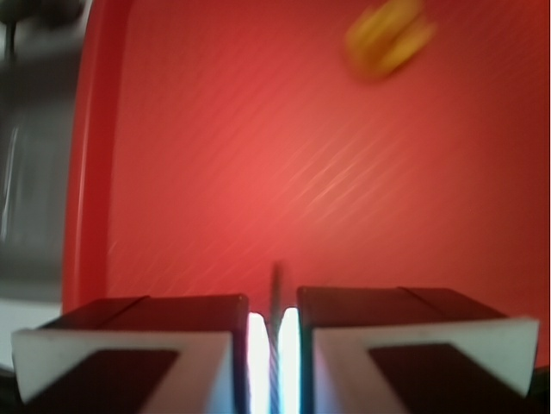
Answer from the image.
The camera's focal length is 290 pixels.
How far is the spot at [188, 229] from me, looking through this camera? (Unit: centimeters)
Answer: 17.6cm.
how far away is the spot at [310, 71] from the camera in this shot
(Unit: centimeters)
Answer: 17.8cm.
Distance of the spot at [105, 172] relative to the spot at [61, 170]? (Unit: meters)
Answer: 0.051m.
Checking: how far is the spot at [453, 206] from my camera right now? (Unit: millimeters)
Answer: 159mm.
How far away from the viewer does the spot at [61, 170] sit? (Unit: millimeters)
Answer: 200mm.
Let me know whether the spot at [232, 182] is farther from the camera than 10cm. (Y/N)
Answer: Y.
